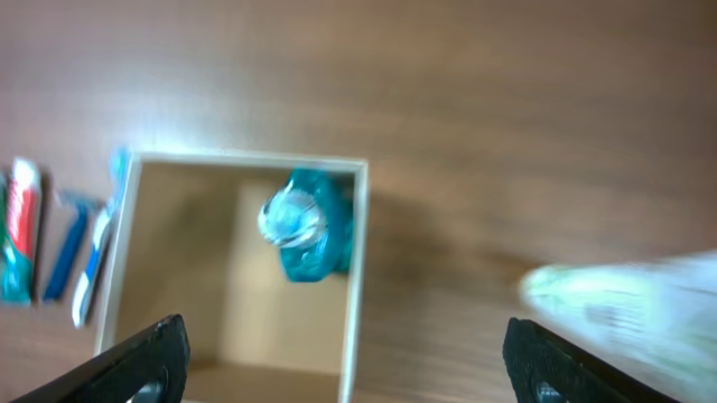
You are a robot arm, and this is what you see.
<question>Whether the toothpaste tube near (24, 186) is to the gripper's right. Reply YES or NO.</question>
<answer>NO.</answer>
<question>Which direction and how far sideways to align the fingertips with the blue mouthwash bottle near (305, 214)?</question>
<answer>2.4 cm left.</answer>
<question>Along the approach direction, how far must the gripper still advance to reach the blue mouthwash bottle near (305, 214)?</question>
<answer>8.5 cm.</answer>
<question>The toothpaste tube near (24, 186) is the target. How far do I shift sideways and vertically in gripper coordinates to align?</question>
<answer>34.8 cm left and 7.2 cm down.</answer>
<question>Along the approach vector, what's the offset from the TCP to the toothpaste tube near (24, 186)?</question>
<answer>27.4 cm.</answer>
